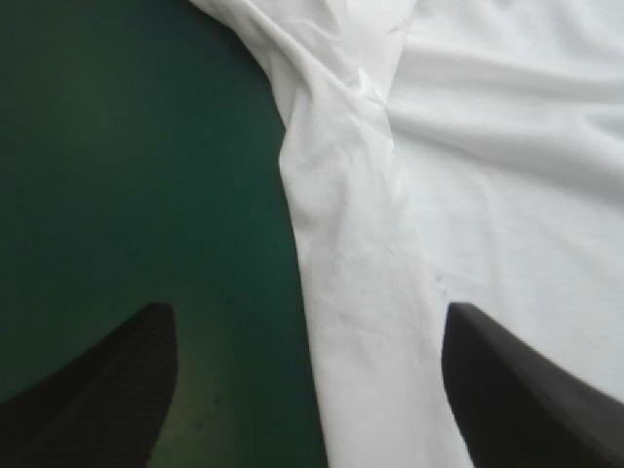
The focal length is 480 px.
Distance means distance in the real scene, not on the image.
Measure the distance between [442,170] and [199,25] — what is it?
14.3cm

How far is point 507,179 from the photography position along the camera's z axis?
22.0cm

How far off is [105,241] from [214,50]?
11.0 cm

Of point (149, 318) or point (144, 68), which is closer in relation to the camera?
point (149, 318)

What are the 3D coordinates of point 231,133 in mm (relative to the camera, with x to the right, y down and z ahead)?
(-38, -38, 239)

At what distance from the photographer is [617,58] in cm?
22.2

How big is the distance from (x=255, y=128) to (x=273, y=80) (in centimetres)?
2.5

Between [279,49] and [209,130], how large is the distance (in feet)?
0.173

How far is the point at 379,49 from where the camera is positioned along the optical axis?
233mm

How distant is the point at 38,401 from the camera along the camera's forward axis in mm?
75

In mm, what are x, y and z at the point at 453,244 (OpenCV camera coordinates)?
(66, 15, 218)

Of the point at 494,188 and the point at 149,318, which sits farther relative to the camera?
the point at 494,188

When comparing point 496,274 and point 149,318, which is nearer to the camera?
point 149,318

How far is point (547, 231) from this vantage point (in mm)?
214

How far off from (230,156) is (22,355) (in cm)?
13.8

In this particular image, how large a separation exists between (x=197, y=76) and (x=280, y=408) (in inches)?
6.52

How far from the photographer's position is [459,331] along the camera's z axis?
0.107 m

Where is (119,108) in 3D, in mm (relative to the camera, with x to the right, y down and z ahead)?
(-97, -52, 248)

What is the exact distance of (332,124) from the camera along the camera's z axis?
222 mm

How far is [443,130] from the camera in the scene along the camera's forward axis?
22.6 centimetres

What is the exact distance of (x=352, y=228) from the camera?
0.210 meters
